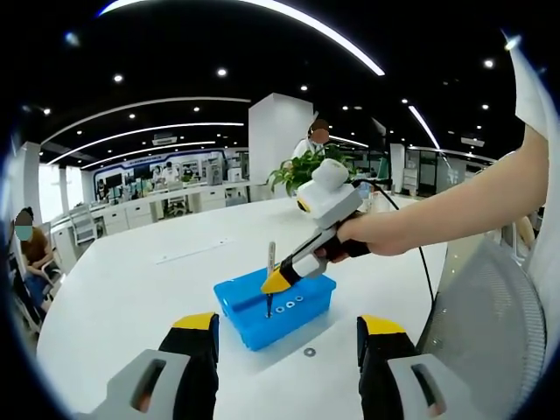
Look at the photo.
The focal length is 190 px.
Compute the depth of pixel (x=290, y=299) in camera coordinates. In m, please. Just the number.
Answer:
0.317
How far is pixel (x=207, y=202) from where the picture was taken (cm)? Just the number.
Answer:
264.6
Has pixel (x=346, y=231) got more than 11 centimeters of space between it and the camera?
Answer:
yep
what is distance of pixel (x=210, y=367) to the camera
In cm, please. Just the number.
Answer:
6.2
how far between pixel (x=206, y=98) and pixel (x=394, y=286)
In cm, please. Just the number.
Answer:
423.2
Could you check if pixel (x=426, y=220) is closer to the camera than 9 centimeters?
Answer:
nope
